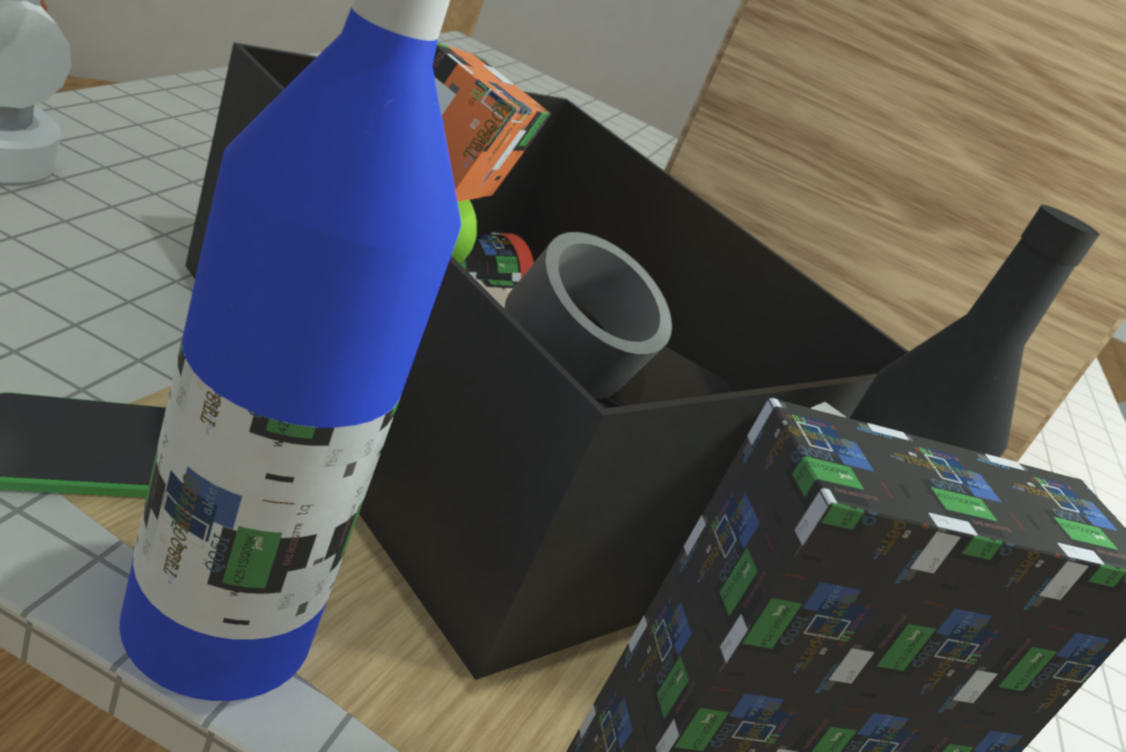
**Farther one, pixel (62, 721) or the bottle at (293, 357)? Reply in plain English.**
Probably pixel (62, 721).

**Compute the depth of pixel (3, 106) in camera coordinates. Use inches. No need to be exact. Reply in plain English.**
Roughly 28 inches from the viewpoint.

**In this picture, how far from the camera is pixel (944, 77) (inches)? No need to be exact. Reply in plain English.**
The camera is 33 inches from pixel (944, 77).

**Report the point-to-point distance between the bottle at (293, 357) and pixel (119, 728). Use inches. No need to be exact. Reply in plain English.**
About 41 inches.

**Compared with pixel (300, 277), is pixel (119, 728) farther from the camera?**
yes

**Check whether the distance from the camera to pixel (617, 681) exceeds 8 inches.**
yes

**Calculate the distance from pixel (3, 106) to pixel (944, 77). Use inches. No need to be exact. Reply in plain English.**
About 29 inches apart.

